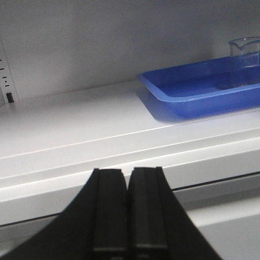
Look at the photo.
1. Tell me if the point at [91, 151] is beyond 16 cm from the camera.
Yes
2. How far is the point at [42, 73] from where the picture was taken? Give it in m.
Close to 0.618 m.
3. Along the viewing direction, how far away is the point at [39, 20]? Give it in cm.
Depth: 58.0 cm.
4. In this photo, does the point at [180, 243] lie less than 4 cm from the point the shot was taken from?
No
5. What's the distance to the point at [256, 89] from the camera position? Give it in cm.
Estimated at 30.5 cm.
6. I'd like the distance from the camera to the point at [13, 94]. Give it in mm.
Roughly 623 mm from the viewpoint.
